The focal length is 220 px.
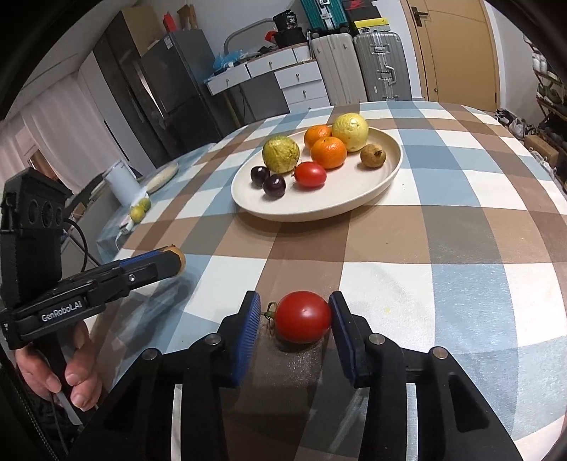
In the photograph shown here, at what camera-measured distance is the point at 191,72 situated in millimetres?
1318

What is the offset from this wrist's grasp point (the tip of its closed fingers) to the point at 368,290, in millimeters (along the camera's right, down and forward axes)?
(49, -7, 8)

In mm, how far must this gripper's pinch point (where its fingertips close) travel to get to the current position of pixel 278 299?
29

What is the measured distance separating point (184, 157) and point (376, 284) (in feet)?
3.743

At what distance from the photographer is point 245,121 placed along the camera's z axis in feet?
6.644

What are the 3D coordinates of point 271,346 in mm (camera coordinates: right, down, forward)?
(-14, 66, 132)

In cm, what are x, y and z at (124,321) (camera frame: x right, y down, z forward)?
(-20.1, 9.0, 18.9)

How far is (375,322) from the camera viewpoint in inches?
4.78

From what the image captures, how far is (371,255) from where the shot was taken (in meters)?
0.154

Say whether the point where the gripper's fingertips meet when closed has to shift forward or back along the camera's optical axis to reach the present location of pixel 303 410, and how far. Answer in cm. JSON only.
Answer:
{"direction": "back", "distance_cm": 3.1}

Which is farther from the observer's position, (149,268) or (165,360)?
(149,268)

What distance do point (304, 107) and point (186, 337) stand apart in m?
1.808

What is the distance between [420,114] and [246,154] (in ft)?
1.147

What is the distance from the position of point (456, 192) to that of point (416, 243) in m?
0.085

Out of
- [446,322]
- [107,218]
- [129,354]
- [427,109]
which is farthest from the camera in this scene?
[107,218]

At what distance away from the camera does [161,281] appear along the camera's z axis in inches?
8.36

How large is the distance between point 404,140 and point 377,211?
160 millimetres

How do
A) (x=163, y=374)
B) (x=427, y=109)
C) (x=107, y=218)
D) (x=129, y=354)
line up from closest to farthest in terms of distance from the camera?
(x=163, y=374), (x=129, y=354), (x=427, y=109), (x=107, y=218)

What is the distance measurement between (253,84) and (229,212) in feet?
7.271

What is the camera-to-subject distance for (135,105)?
1.649 meters

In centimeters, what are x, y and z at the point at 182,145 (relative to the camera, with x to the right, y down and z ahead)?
(-126.8, -115.1, 206.8)

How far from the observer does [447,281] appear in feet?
0.392

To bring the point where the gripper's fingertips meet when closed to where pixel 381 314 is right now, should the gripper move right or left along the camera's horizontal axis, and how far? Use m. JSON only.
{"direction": "right", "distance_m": 0.053}

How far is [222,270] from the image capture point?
0.634ft

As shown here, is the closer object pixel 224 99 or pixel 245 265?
pixel 245 265

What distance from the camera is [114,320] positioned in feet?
0.645

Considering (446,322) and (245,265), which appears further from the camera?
(245,265)
